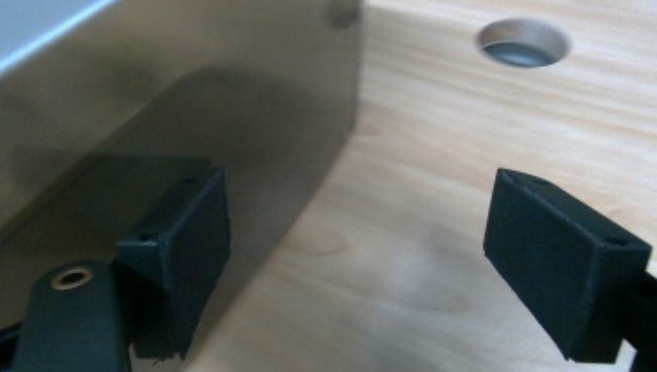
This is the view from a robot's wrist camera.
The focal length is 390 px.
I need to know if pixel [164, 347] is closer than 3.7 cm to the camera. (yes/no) no
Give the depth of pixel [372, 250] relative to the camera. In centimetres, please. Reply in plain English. Measured from the camera, pixel [372, 250] is 15.8 cm away.
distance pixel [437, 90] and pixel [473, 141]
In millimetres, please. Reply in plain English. distance from pixel [437, 90] to pixel [473, 141] is roughly 40 mm
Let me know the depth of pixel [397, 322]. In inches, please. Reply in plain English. The distance between the lens and pixel [397, 322] is 5.5 in.
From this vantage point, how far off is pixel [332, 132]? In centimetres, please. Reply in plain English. The camera is separated from pixel [332, 132] by 18.1 cm.
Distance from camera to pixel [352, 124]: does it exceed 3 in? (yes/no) yes
